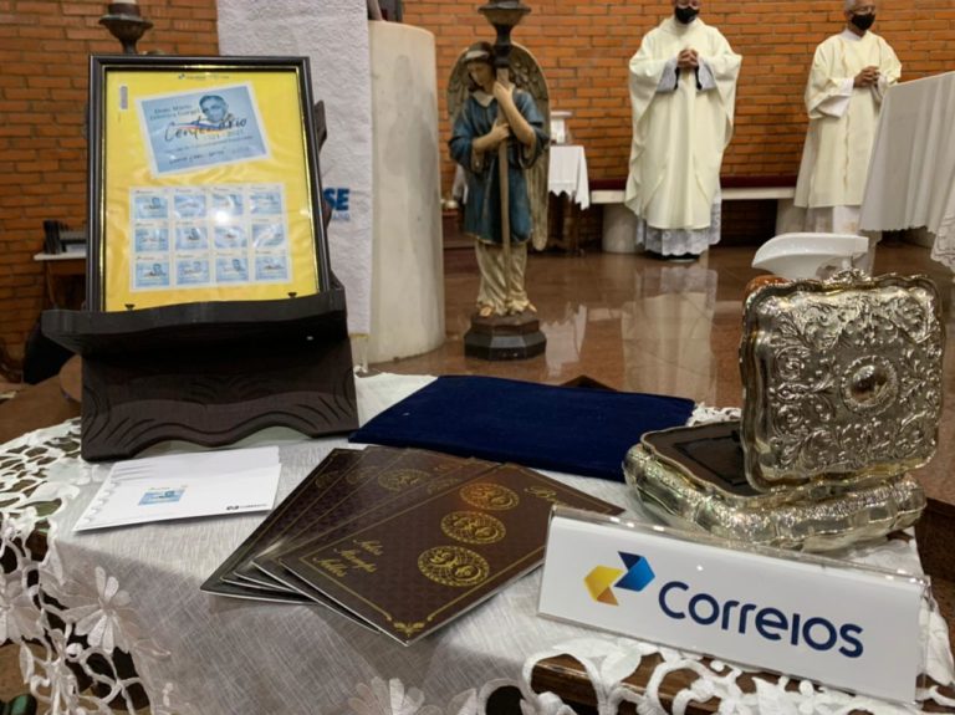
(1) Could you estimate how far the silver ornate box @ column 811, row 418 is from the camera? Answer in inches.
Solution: 27.6
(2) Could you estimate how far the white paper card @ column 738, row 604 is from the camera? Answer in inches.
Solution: 25.0
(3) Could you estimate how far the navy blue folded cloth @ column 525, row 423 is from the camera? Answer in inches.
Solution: 39.9
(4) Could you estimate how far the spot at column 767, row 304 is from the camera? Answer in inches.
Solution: 27.1
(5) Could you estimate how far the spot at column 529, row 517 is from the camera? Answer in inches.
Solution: 31.2
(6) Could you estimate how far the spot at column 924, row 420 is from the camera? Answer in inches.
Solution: 28.8
